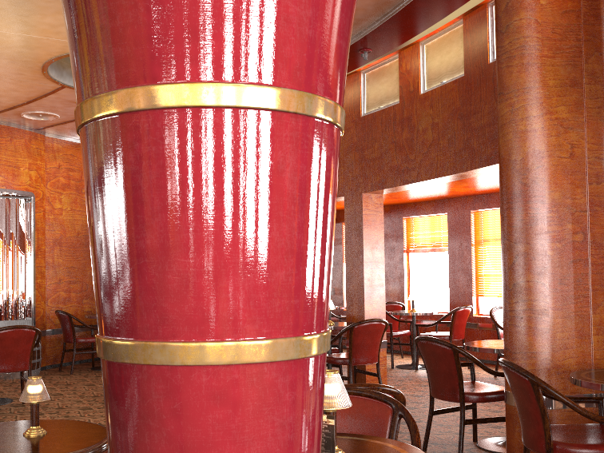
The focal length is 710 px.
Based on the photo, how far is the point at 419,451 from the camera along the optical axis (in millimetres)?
2095

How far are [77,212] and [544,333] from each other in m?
7.57

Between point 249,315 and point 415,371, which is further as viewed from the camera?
point 415,371

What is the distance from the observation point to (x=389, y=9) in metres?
5.36

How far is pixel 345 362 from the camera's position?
6.54 metres

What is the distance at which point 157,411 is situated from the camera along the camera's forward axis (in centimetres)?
63

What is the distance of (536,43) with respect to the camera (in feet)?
13.8

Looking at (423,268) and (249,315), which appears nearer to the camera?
(249,315)

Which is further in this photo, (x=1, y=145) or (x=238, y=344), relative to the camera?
(x=1, y=145)

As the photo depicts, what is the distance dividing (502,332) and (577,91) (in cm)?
458

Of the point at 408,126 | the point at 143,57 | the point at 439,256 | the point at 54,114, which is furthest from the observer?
the point at 439,256

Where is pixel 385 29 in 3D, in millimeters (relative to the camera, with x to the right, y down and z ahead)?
(657, -1549, 5657)

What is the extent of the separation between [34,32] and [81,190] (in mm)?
4713

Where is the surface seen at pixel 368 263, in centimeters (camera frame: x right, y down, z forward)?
(68, 38, 729)

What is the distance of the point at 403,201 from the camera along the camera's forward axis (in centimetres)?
1035

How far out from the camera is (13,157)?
29.4 ft

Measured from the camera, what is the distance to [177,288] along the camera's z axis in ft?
2.06

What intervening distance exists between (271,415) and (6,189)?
8986mm

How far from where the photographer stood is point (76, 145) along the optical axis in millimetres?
10088

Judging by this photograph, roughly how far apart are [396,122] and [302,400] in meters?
6.31

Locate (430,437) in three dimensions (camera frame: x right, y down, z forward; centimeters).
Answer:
(96, 158, 530)

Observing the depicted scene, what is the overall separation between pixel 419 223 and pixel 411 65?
4.25 meters

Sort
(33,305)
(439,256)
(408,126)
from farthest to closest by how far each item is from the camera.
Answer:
(439,256)
(33,305)
(408,126)
